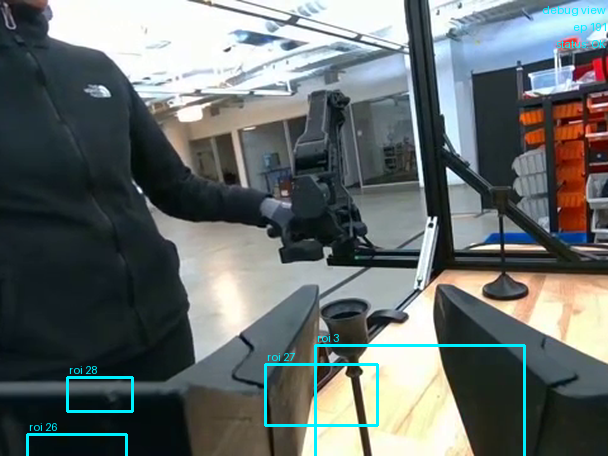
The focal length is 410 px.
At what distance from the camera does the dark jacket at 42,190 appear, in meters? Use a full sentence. The distance between the camera and the dark jacket at 42,190 comes out to 0.48 metres.
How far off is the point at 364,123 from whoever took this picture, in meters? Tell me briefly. The point at 364,123 is at a depth of 4.97 metres.
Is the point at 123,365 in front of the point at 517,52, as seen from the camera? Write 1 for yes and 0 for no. 1
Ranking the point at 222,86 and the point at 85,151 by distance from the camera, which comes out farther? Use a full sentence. Measured from the camera, the farther of the point at 222,86 and the point at 85,151 is the point at 222,86.
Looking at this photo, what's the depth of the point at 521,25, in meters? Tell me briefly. The point at 521,25 sits 4.35 metres from the camera.
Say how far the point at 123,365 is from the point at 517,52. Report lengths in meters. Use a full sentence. The segment joining the point at 123,365 and the point at 517,52 has a length of 5.08 metres.
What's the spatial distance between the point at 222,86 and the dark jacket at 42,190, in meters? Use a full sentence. As the crow flies, the point at 222,86 to the dark jacket at 42,190 is 4.89 metres.
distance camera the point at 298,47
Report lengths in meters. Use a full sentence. The camera sees the point at 298,47 at a depth of 4.96 metres.
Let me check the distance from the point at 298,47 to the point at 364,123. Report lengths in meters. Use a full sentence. In the real scene, the point at 298,47 and the point at 364,123 are separated by 1.20 metres, point to point.
